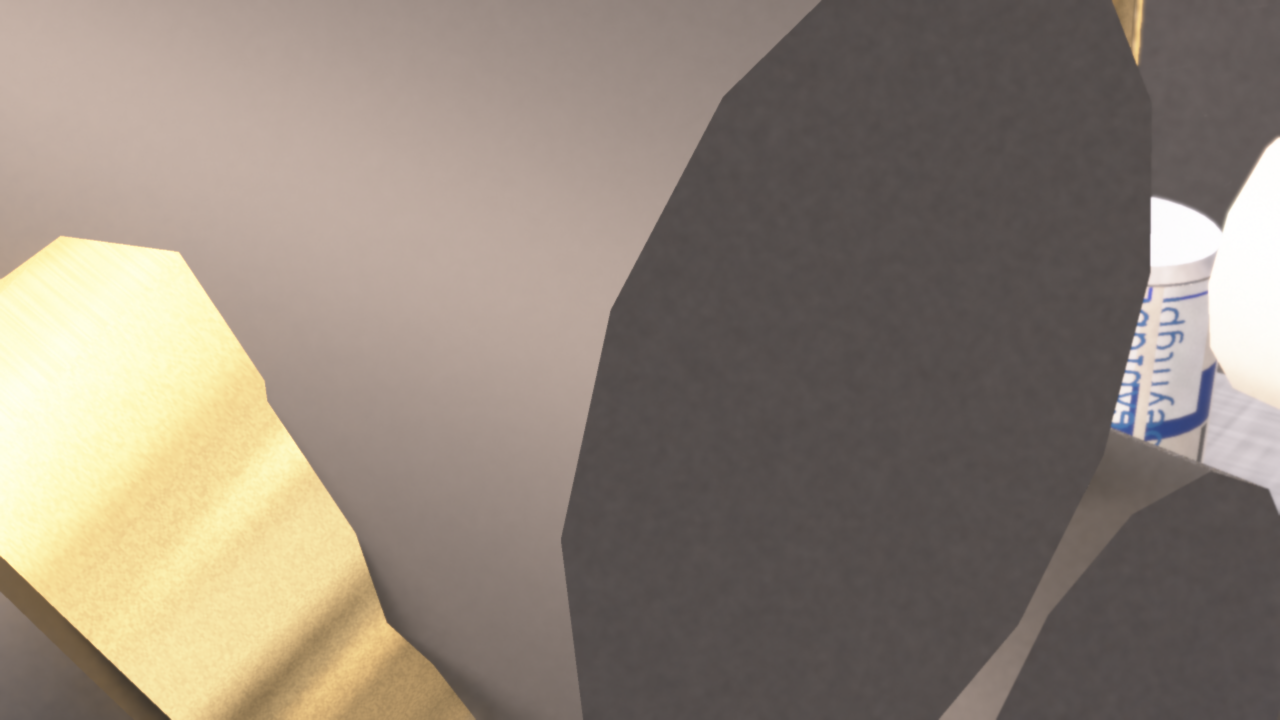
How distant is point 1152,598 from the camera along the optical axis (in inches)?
20.66

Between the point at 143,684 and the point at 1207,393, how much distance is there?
0.623m

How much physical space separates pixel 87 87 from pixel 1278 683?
0.980ft

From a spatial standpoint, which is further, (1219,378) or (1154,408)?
(1219,378)

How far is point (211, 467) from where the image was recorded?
338mm

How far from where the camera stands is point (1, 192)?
0.366 m

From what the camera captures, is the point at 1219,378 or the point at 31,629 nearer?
the point at 31,629

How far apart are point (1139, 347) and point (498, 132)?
23.30 inches

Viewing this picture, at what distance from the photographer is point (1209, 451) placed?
1063mm

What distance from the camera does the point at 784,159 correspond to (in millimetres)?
323

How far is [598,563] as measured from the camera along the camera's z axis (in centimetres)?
32.0

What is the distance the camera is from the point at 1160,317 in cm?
89.1

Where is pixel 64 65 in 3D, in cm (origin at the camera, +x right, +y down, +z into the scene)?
(-6.6, -3.4, 35.9)

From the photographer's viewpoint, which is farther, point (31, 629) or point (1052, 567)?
point (1052, 567)

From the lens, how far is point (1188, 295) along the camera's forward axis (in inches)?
35.10

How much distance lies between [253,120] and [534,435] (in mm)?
53

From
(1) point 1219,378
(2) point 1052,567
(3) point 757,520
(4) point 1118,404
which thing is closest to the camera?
(3) point 757,520

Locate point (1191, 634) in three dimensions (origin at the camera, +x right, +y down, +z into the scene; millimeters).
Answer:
(95, 48, 541)

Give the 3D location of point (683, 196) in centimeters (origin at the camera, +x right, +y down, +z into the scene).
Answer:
(0.4, -1.6, 31.2)

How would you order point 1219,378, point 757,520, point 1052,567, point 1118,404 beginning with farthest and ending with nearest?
point 1219,378, point 1118,404, point 1052,567, point 757,520

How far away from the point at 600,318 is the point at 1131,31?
21.1 centimetres

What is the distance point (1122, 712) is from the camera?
1.738ft

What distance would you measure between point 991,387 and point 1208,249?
0.547 metres
